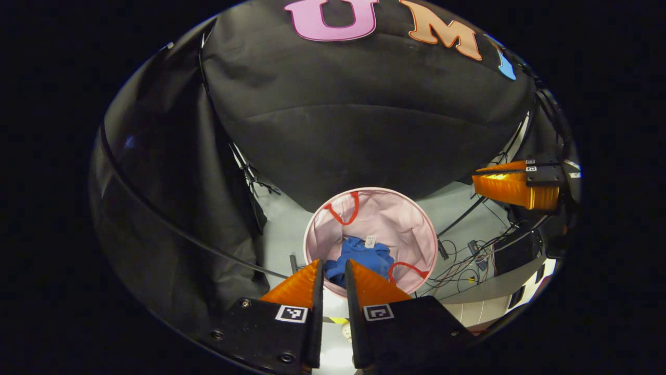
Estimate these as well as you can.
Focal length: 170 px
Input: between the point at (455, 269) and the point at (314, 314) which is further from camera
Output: the point at (455, 269)
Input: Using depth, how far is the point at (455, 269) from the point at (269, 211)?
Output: 1010 millimetres
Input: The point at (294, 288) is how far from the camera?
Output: 94 millimetres
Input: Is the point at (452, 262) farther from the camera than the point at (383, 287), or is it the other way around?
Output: the point at (452, 262)
